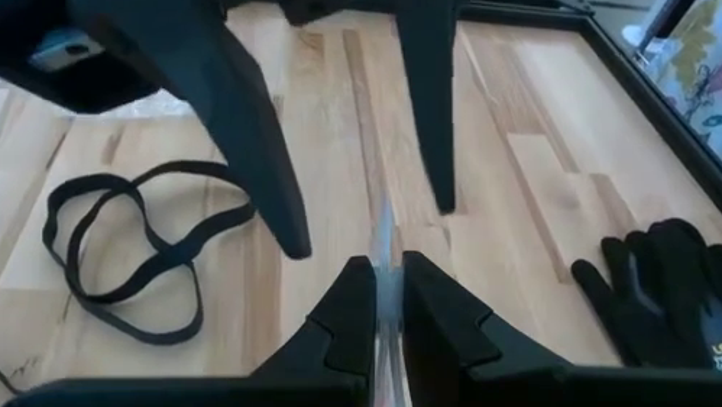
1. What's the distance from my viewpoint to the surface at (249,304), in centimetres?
30.5 cm from the camera.
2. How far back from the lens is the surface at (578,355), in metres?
About 0.322 m from the camera.
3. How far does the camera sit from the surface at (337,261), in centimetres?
It's roughly 34.0 cm from the lens.
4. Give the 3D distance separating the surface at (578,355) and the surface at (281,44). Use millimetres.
roughly 412 mm
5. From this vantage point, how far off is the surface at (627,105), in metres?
I'd say 0.549 m.
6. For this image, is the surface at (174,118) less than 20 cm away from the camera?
nope
